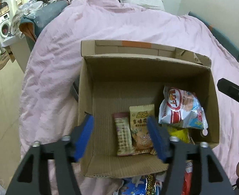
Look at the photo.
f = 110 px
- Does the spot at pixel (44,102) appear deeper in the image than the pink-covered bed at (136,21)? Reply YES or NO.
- NO
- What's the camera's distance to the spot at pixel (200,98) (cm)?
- 22.2 centimeters
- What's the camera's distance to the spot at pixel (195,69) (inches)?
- 7.4 inches
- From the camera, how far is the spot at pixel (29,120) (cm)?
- 20.6 centimeters
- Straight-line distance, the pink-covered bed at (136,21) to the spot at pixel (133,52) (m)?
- 0.470 meters
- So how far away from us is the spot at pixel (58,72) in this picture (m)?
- 0.286 meters
